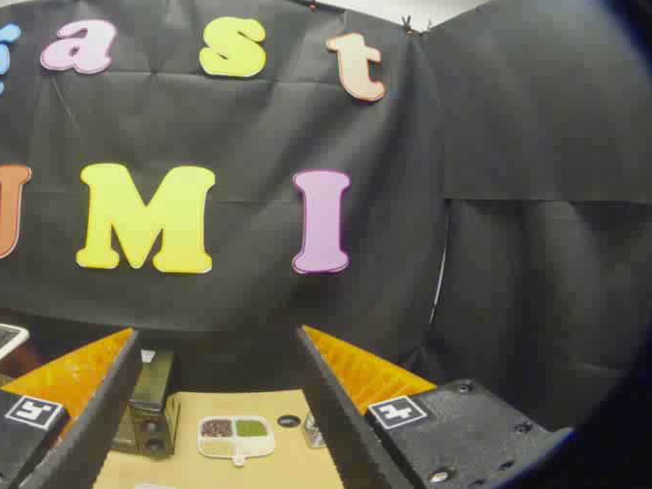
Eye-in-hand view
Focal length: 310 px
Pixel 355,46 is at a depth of 79.9 centimetres.
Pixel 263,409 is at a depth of 65.9 centimetres.
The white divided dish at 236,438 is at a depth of 52.0 centimetres.
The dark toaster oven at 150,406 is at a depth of 36.6 centimetres.
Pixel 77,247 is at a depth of 58.2 centimetres.
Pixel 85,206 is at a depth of 58.7 centimetres.
